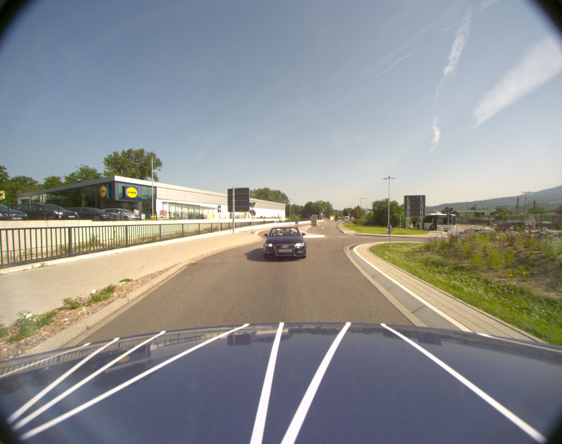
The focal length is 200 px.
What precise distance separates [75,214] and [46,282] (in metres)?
14.0

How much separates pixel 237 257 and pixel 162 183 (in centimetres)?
3555

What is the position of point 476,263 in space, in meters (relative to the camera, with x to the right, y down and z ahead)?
(5.63, 1.14, 5.71)

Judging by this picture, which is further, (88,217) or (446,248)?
(88,217)

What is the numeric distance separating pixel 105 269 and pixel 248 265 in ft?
16.4

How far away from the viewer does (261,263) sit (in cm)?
809

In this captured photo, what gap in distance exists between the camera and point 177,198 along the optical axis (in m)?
40.6

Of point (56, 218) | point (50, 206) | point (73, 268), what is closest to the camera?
point (73, 268)

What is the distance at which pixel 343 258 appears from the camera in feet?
29.6

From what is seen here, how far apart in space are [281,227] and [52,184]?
68649 mm

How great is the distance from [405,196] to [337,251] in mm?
27810

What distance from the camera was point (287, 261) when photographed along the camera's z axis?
8.72 m

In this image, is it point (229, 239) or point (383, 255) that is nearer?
point (383, 255)

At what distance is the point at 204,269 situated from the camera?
7353 millimetres

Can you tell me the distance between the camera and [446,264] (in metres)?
7.28

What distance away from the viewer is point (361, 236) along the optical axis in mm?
27339

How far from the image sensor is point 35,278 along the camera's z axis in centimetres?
582

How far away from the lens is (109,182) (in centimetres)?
3109

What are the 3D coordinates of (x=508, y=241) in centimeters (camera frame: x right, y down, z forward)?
(809, 61, 704)

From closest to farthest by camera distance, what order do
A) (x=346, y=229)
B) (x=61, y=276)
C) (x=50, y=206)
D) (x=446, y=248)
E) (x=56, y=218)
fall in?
(x=61, y=276)
(x=446, y=248)
(x=56, y=218)
(x=50, y=206)
(x=346, y=229)

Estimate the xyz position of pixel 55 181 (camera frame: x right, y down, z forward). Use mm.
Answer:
(-66186, -12591, 57657)

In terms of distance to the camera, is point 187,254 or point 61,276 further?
point 187,254

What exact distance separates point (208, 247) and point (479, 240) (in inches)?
548
